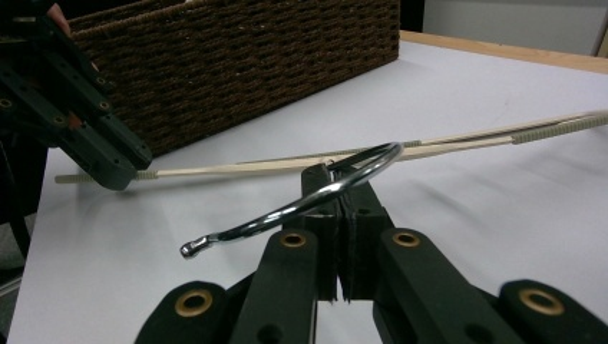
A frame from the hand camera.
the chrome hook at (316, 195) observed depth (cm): 9
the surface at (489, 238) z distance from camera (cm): 17
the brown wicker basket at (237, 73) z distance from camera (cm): 31
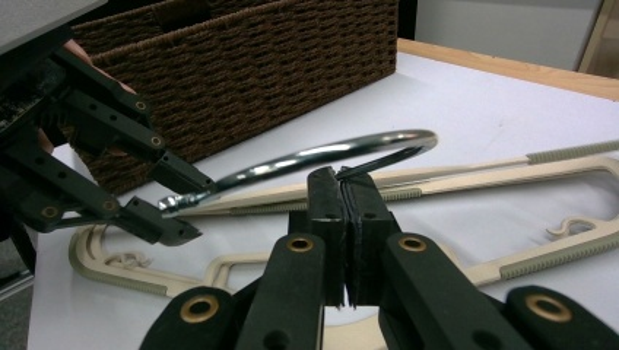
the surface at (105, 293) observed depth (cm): 22
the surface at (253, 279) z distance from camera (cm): 21
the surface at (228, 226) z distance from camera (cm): 25
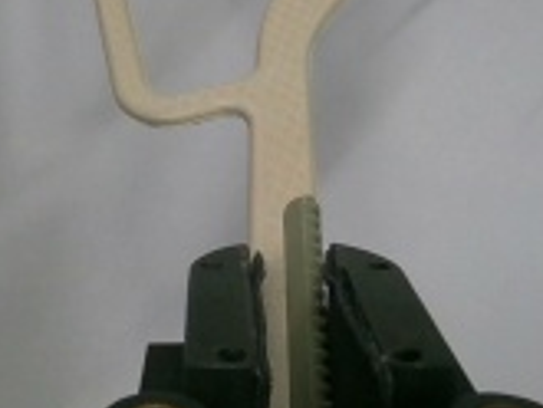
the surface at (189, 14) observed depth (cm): 21
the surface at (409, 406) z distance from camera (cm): 7
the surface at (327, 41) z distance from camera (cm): 21
